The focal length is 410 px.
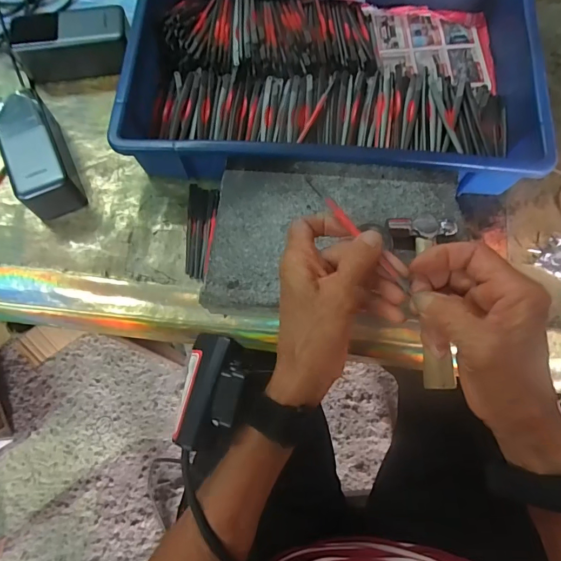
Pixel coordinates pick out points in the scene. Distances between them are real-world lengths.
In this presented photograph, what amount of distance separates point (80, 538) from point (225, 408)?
817 millimetres

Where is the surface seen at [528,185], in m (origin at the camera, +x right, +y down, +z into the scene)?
(0.276, -0.105, 0.459)

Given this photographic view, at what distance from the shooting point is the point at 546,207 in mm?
452

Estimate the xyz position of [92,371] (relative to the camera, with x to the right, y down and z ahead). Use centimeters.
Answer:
(-42.2, 20.4, 90.4)

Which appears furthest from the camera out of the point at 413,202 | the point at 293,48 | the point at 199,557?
the point at 293,48

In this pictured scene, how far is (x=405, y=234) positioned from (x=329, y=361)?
0.588ft

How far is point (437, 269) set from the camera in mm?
262

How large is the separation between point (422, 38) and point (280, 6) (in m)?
0.177

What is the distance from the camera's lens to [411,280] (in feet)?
0.894

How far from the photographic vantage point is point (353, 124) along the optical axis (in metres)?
0.439

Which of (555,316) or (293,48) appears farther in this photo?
(293,48)

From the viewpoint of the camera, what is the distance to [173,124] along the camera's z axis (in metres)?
0.444

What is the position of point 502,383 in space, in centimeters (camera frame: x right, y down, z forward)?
(11.9, 5.5, 21.9)

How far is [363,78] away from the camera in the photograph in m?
0.444

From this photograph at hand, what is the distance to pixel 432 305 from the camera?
9.98 inches

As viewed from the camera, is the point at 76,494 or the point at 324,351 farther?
the point at 76,494

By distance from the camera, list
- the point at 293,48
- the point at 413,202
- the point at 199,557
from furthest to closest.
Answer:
the point at 293,48 → the point at 413,202 → the point at 199,557

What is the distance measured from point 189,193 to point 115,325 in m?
0.166

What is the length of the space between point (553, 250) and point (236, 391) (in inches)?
14.73

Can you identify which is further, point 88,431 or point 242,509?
point 88,431

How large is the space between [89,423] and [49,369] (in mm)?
159

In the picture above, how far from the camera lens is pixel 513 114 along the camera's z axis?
445mm

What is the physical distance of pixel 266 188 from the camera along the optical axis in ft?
1.294
